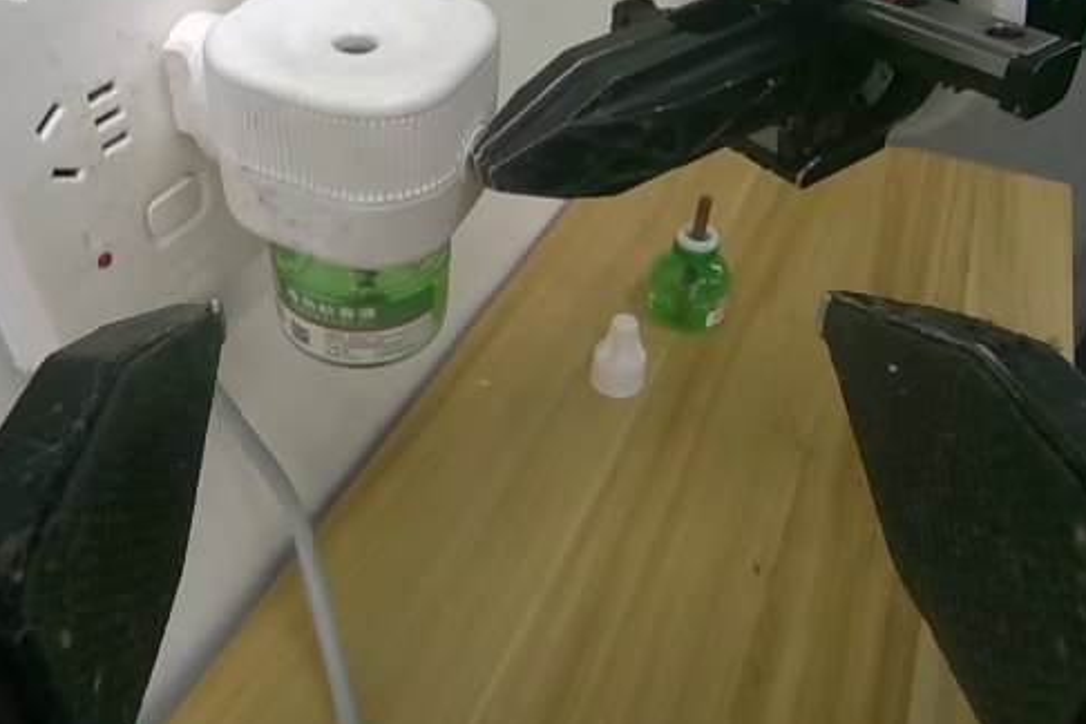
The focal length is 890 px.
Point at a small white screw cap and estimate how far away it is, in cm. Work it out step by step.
Position in the image: (620, 358)
Edges: (617, 313), (617, 398)
Apparent size = 398 − 313 = 85 px
Actual size ≈ 4.3 cm
Depth = focal length × actual size ÷ apparent size = 890 × 4.3 ÷ 85 = 45.0 cm
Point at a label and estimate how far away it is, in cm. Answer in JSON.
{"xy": [363, 300], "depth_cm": 20.6}
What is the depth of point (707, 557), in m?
0.369
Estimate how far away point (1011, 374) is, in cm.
7.3
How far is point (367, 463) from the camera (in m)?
0.436
